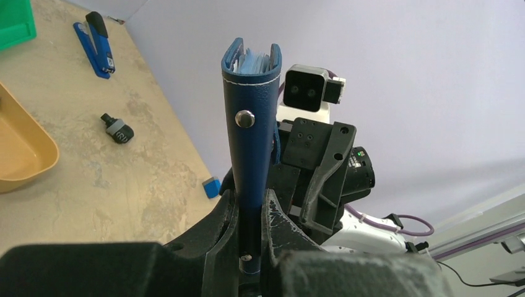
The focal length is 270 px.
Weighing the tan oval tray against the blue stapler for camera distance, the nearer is the tan oval tray.
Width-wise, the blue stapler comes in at 5.7 cm.
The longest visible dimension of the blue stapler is 14.6 cm.
